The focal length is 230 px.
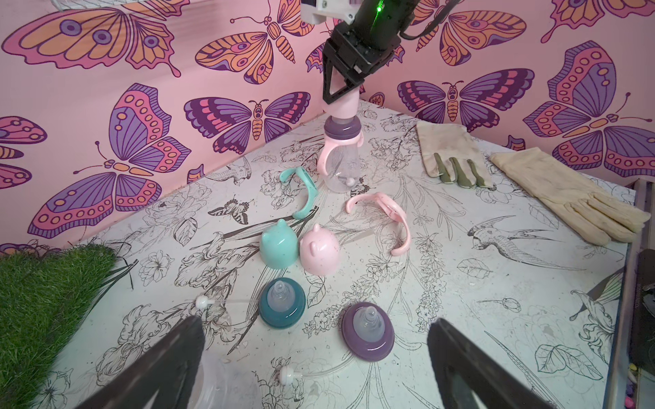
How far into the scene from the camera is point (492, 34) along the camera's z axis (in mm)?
513

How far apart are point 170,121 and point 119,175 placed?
0.476 ft

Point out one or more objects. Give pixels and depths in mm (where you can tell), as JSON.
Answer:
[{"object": "teal handle ring", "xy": [311, 191]}, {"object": "purple nipple collar", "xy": [368, 330], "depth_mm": 284}, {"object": "teal nipple collar", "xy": [281, 300], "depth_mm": 316}, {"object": "clear baby bottle", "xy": [339, 166]}, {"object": "pink cap", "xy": [319, 253], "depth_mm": 350}, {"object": "teal cap", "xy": [278, 246], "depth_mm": 361}]

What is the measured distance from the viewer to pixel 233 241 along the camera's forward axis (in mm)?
430

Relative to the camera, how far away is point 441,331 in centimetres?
8.8

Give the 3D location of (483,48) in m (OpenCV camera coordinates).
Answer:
(0.391, -0.333, 0.537)

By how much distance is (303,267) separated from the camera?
15.05 inches

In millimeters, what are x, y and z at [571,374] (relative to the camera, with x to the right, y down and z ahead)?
(296, 189, 266)

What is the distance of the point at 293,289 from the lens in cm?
33.0

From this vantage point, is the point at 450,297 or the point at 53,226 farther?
the point at 53,226

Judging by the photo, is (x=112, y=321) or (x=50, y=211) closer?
(x=112, y=321)

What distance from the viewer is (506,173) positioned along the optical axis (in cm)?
49.6

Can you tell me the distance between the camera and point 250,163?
0.599 m

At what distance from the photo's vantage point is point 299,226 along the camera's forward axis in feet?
1.449

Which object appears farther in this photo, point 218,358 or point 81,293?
point 81,293

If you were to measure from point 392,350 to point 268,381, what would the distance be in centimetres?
15.9

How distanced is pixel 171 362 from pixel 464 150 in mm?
653

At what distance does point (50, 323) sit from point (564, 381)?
635 mm
